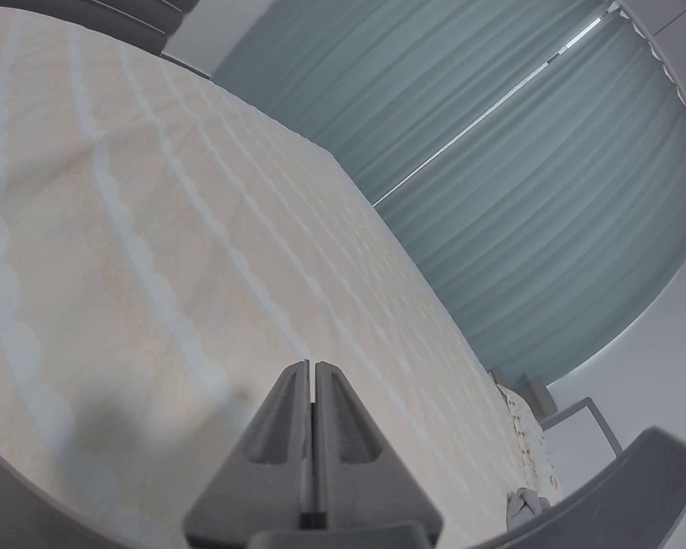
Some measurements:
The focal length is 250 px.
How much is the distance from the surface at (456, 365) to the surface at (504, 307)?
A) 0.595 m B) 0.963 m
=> B
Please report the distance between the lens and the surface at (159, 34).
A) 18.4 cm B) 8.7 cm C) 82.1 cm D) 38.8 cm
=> C
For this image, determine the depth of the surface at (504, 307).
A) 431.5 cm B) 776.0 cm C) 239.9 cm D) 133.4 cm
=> D
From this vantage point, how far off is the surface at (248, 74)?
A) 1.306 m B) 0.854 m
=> A
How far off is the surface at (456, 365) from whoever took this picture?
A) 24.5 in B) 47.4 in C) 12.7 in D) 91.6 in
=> A
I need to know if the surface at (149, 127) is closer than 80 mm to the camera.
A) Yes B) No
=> B
